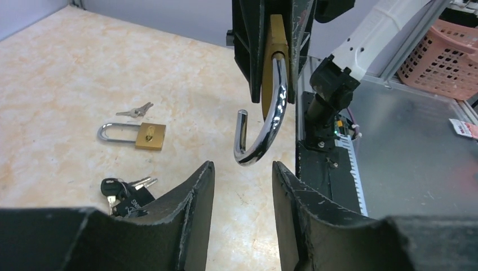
How far left or right should I steer the arm to line up with the padlock at x=150, y=138? [mm] Just the number. Count left as positive. -> +169
Along the line the hand is pointing, how far ahead of the fingertips does the padlock at x=150, y=138 lie? [mm] Just the number. -> 199
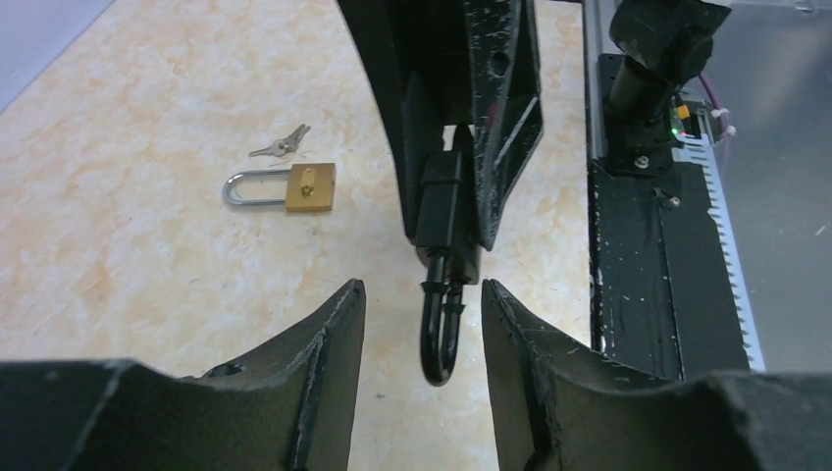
How far left or right should I steer the arm to line up with the brass padlock at x=310, y=190? [mm] Just the number. Positive means left. -> +114
Along the line the hand is pointing, how far ahead of the fingertips does the key at x=286, y=144 lie? [mm] Just the number. -> 303
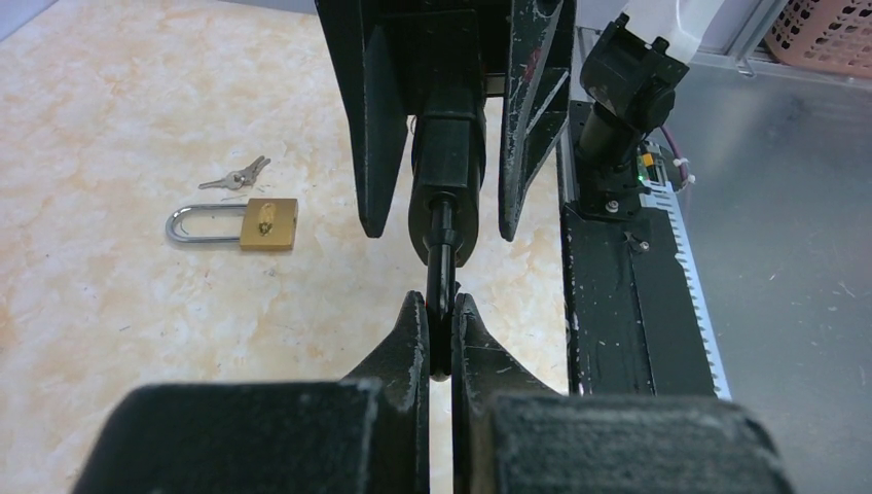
How far left or right should I steer the arm to line up with the brass padlock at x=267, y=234? [mm] Just the number. Use signs: + is left. -> +161
Along the line the hand is pointing, how far ahead of the fingertips does the brass padlock lie? [mm] Just the number. -> 189
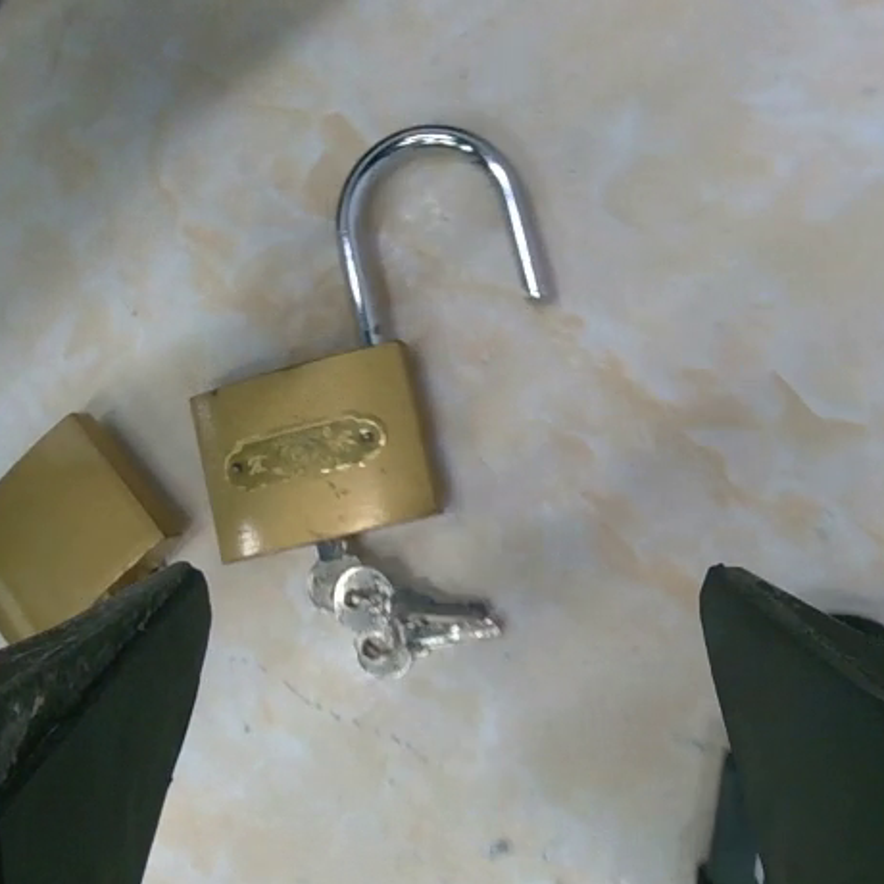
How far left or right should I steer the arm to line up with the padlock at x=66, y=533? [mm] Just the number. Use signs: + is left. -> +119
Along the line the hand is pointing, how far ahead of the fingertips does the padlock at x=66, y=533 lie? [mm] Just the number. -> 62
